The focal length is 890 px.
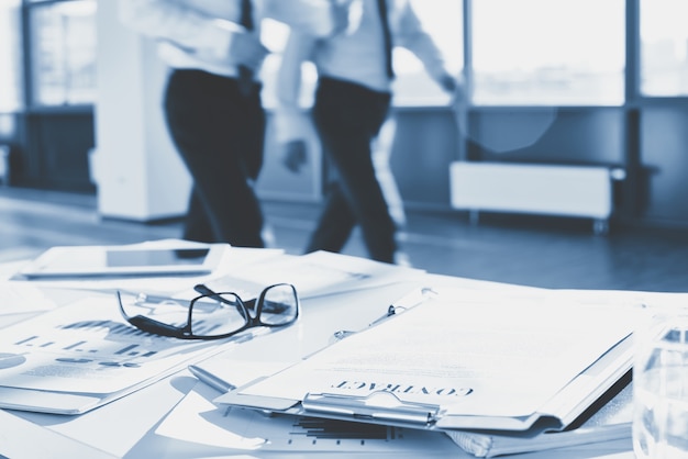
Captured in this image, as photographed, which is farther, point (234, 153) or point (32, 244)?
point (32, 244)

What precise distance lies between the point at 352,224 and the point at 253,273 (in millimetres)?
1852

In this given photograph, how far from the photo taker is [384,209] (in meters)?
2.90

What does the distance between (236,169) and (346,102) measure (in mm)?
585

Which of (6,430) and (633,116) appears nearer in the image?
(6,430)

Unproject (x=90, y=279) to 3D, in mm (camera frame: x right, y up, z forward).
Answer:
(-367, -72, 1284)

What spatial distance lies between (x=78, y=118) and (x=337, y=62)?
6.61 m

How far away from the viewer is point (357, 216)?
2973mm

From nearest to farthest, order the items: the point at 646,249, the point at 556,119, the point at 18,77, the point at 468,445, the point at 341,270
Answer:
the point at 468,445
the point at 341,270
the point at 646,249
the point at 556,119
the point at 18,77

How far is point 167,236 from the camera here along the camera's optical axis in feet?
18.6

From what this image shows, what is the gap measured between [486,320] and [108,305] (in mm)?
480

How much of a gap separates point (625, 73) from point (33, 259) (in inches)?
190

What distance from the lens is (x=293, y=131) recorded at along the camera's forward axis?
2.91 metres

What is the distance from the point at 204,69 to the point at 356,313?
4.79 ft

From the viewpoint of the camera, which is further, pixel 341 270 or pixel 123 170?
pixel 123 170

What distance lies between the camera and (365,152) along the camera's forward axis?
113 inches

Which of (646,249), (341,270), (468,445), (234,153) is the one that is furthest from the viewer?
(646,249)

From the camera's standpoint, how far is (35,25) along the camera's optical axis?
927 centimetres

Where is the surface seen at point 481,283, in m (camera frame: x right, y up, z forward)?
(0.19, -0.07, 1.20)

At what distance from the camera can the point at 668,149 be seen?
5.54 m

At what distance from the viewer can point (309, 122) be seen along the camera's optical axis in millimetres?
2947

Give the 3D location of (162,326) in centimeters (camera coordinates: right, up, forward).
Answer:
(-19, -10, 93)

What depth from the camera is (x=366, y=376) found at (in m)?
0.71
